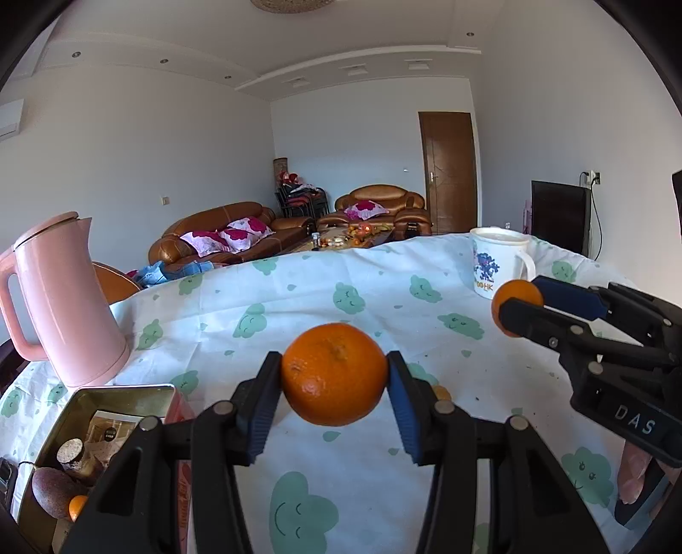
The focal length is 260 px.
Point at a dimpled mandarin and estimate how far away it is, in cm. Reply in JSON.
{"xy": [335, 372], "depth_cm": 9.5}
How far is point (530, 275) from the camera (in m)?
0.281
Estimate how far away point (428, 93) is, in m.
3.129
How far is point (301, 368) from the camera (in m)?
0.098
